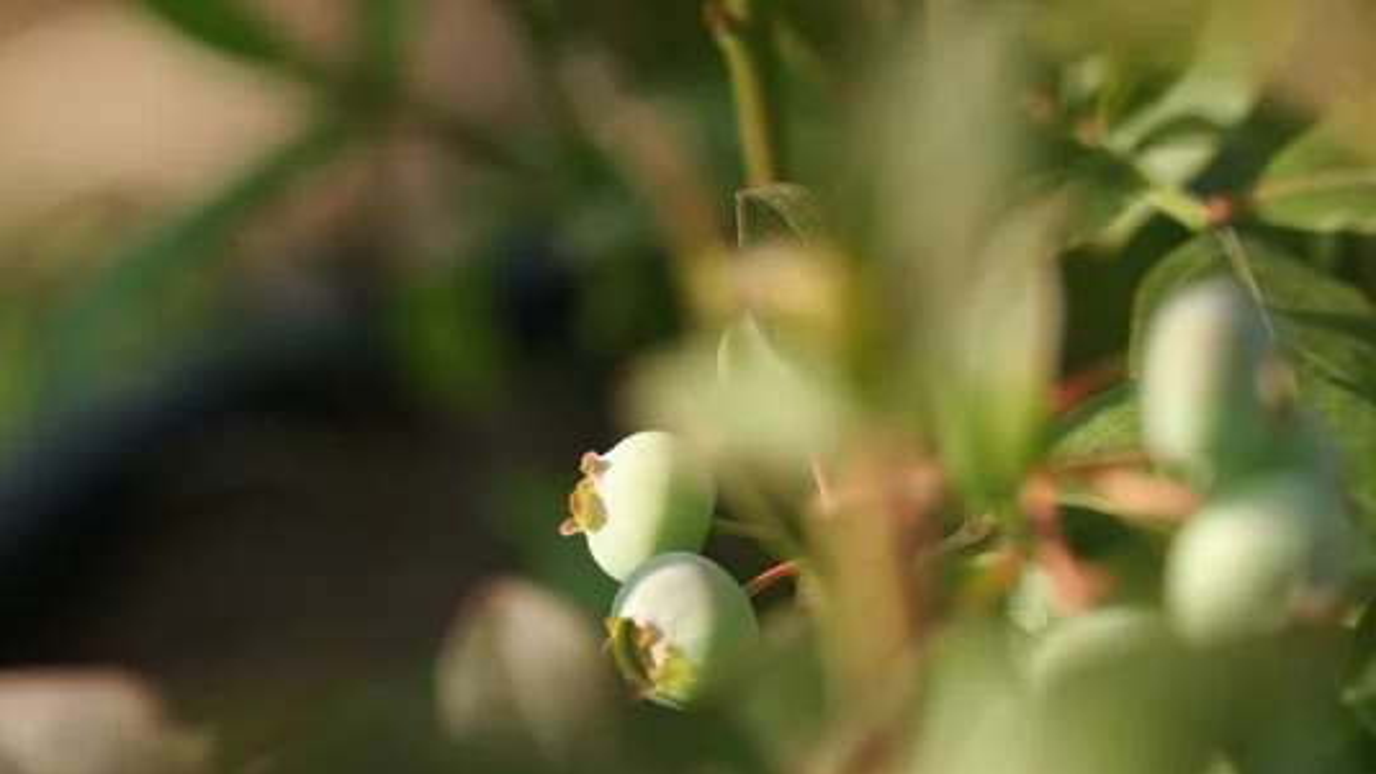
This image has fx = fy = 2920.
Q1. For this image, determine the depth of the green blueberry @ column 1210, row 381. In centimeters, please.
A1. 17 centimeters

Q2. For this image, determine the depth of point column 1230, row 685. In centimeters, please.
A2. 15 centimeters

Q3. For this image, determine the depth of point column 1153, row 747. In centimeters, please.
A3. 15 centimeters

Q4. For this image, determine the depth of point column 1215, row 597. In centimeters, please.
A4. 16 centimeters

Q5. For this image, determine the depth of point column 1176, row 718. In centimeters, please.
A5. 15 centimeters

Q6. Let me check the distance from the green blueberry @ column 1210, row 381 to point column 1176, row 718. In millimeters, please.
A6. 28 millimeters

